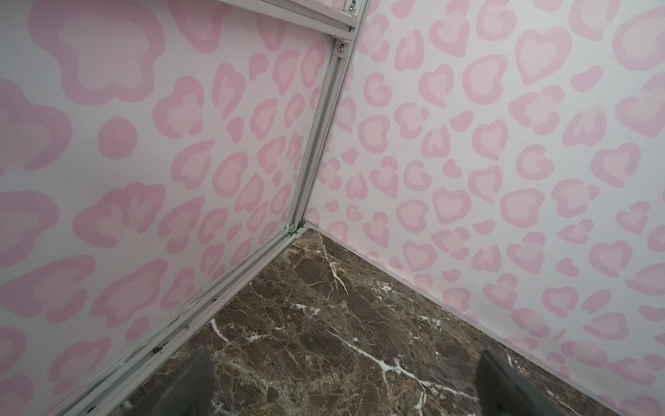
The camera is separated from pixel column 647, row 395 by 51 centimetres.
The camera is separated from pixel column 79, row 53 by 20 centimetres.
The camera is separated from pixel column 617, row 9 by 36 centimetres.
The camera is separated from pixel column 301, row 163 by 61 centimetres.
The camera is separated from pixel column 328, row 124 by 57 centimetres.
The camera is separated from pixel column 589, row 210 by 45 centimetres.
